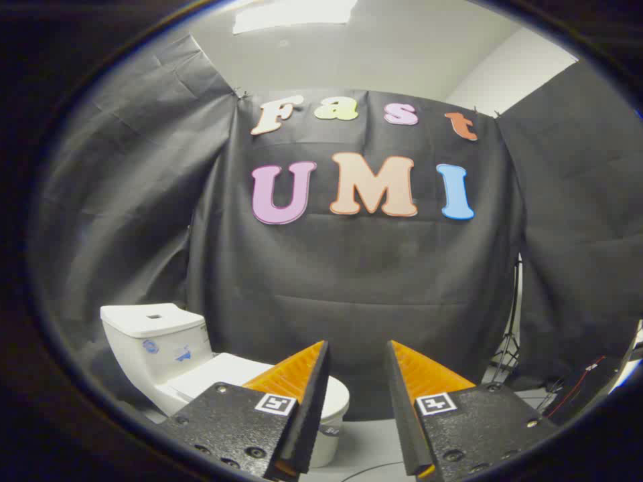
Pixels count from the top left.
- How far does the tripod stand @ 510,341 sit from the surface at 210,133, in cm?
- 212.1cm
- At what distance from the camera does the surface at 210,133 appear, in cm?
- 93.4cm
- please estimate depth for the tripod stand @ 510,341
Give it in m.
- 0.697m
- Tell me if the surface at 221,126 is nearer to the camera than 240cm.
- Yes
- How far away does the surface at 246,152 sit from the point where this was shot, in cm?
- 97.2cm
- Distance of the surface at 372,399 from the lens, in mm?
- 644mm
